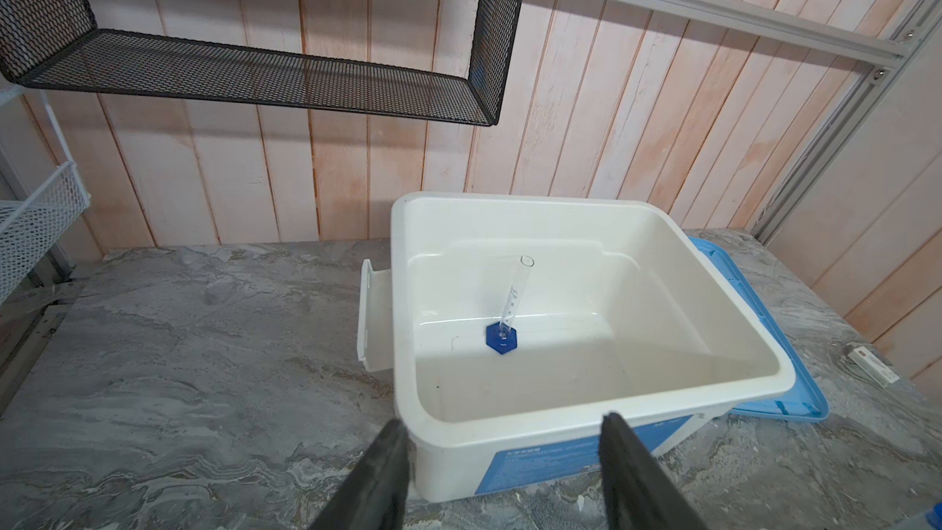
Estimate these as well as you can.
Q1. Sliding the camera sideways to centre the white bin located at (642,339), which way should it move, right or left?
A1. right

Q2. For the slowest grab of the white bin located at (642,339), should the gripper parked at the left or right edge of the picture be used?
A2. left

